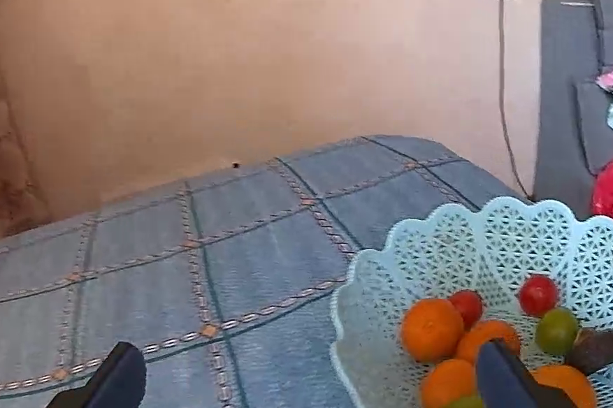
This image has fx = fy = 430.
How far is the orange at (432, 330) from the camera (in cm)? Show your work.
True span: about 3.7 cm
Endpoints: (400, 330), (463, 330)
Apparent span = 463 - 400 = 63 px
Distance from the camera = focal length * true span / apparent span = 430 * 3.7 / 63 = 25.3 cm
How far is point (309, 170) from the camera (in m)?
0.514
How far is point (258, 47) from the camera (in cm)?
107.2
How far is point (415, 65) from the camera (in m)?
1.219
